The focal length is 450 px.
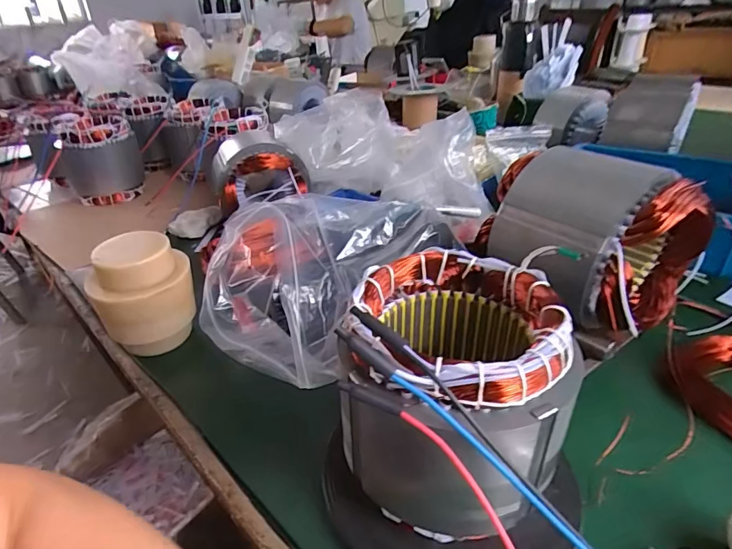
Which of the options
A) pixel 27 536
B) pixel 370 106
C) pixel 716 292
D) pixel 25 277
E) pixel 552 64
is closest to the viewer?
pixel 27 536

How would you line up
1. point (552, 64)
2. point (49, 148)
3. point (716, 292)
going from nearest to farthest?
point (716, 292)
point (49, 148)
point (552, 64)

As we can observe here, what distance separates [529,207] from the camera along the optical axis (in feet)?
1.478

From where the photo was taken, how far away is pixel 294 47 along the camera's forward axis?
2.007m

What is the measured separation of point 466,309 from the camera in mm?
365

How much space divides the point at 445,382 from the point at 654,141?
80.0 cm

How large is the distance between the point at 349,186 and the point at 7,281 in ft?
7.374

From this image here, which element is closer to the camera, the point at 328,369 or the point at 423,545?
the point at 423,545

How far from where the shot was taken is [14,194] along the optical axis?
1042mm

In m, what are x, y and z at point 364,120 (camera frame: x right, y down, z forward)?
(-0.005, -0.270, 0.795)

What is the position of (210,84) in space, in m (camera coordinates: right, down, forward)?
(-0.506, -0.616, 1.424)

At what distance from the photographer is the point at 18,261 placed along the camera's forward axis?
226.1cm

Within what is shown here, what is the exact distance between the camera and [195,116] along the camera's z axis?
97.6 cm

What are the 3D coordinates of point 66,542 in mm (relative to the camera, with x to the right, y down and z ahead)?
(-159, 143, 226)

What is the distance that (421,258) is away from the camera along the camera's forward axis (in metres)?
0.355

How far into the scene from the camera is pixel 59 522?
0.758 feet

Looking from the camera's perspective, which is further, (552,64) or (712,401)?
(552,64)

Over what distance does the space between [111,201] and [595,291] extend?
0.913 meters

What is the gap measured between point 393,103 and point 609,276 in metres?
0.955

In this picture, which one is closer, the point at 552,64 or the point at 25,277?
the point at 552,64

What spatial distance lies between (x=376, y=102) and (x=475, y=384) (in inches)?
23.36

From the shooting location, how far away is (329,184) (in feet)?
2.717

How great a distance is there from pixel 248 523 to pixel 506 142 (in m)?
0.722
